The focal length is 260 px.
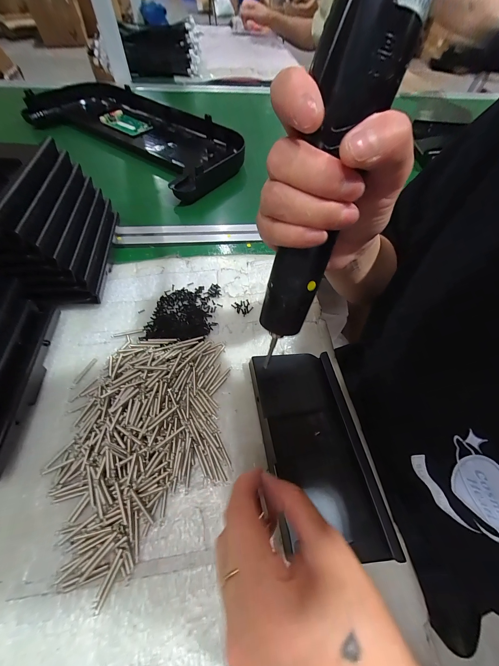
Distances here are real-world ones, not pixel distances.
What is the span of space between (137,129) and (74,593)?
0.75 metres

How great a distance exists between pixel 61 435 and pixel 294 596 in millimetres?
232

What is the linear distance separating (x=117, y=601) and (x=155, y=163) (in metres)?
0.62

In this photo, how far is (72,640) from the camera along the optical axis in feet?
0.56

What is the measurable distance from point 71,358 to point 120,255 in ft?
0.55

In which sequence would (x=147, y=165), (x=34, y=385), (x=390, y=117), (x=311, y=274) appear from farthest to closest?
(x=147, y=165) > (x=34, y=385) > (x=311, y=274) > (x=390, y=117)

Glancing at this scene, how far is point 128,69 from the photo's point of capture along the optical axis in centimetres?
71.4

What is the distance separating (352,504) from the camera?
0.21 m

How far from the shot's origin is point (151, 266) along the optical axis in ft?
1.16

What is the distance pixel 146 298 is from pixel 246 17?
1.45m

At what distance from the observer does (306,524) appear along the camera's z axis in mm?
145

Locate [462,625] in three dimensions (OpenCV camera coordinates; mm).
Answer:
(210, 288, 254)

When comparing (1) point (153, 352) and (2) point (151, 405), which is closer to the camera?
(2) point (151, 405)

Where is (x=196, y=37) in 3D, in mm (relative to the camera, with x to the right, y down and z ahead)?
(-157, -870, 760)

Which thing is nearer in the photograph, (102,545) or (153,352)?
(102,545)

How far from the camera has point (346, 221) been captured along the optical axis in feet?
0.46

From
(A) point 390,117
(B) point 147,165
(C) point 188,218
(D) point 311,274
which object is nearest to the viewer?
(A) point 390,117

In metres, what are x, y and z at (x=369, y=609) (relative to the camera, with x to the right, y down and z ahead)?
(0.056, 0.129, 0.120)

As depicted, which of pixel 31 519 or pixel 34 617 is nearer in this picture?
pixel 34 617

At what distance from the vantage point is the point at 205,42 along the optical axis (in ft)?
2.68

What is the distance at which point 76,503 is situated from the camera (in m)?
0.21

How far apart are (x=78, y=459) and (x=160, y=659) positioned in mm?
148

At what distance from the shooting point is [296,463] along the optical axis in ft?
0.72
